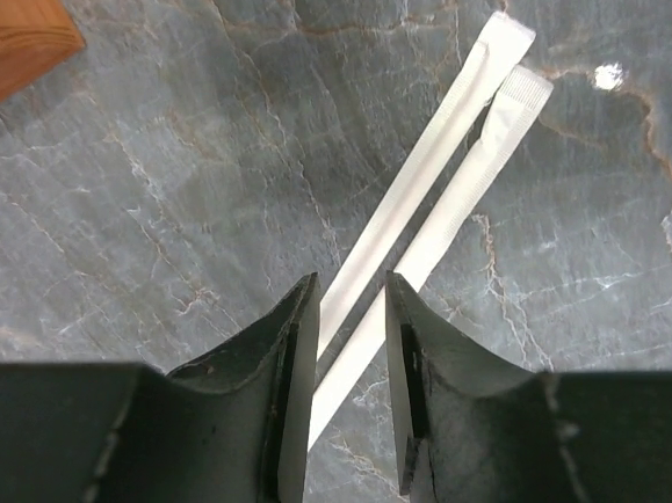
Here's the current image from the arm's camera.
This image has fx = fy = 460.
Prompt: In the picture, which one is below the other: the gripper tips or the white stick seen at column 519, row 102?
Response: The gripper tips.

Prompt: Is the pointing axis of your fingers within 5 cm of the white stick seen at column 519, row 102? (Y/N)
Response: N.

